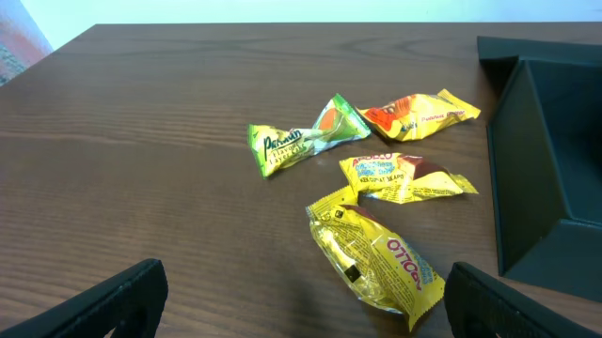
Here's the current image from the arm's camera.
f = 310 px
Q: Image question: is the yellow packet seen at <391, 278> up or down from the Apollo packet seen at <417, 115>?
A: down
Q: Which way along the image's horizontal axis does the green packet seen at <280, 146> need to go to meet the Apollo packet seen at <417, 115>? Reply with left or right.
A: right
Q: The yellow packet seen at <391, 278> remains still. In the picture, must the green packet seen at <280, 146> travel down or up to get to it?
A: down
